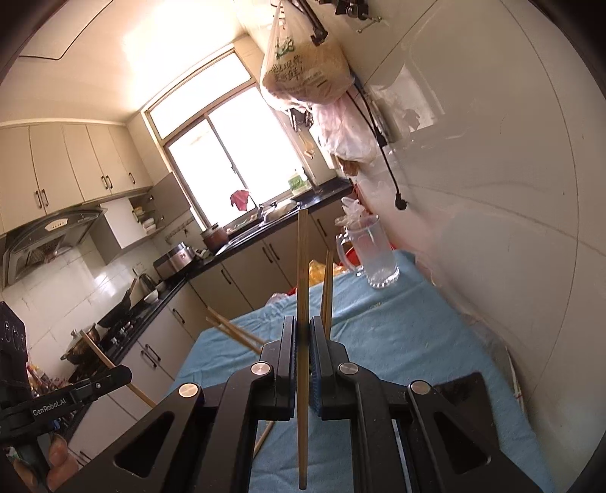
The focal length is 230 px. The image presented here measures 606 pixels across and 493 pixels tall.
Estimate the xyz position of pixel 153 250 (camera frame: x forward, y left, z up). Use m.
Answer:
(2.148, 1.551, 0.129)

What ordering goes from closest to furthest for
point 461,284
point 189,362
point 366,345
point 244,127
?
point 366,345
point 461,284
point 189,362
point 244,127

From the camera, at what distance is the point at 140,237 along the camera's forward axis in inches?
65.83

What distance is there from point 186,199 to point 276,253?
3.768 feet

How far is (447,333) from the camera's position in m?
0.305

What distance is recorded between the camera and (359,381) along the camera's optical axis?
70 mm

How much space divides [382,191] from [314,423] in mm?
843

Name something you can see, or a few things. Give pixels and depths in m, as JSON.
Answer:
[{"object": "black phone-like slab", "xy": [461, 390], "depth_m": 0.203}, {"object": "loose chopstick", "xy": [262, 438], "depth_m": 0.289}]

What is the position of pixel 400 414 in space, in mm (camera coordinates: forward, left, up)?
(61, -35, -51)

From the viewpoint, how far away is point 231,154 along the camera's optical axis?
6.382 feet

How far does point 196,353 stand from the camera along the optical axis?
25.29 inches

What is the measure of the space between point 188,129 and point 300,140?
45.20 inches

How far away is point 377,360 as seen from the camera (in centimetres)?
34.2

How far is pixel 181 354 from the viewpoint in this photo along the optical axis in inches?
51.27

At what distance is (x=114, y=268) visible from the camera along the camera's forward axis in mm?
1552

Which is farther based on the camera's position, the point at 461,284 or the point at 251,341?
the point at 461,284

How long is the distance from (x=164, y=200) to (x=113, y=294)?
1059 millimetres

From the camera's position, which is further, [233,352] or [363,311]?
[233,352]
